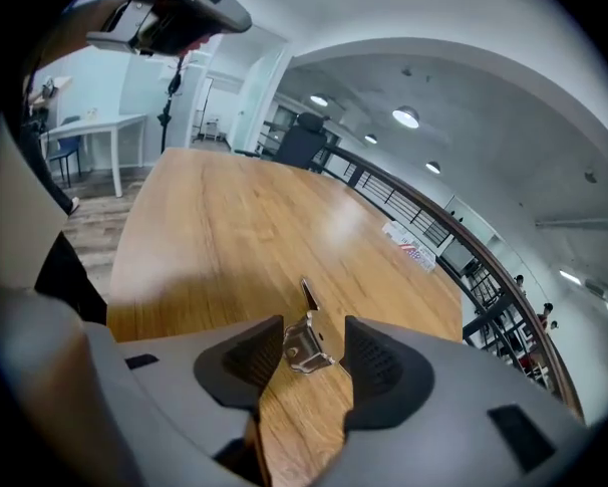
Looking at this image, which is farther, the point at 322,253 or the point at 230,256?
the point at 322,253

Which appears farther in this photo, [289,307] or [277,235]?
[277,235]

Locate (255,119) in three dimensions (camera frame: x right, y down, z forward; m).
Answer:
(-0.956, -2.347, 2.395)

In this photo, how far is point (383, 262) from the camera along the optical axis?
0.39 meters

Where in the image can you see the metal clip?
[307,343]

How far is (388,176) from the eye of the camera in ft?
3.01

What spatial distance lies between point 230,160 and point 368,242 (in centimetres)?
59.4

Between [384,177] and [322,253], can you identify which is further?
[384,177]

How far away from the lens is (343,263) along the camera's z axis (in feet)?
1.02

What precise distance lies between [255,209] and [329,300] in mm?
250

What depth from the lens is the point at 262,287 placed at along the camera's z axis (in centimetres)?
20.1

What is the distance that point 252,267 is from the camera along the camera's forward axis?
22.0 centimetres

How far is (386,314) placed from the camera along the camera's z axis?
24.3 centimetres

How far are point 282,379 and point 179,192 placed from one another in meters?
0.38

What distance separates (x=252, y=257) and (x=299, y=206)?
253 mm

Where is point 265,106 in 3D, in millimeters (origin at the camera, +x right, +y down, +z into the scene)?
(-769, -2589, 2303)

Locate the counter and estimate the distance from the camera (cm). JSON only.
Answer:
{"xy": [210, 223], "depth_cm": 24.9}

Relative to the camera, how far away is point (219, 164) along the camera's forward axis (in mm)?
463

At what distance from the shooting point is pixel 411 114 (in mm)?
2031
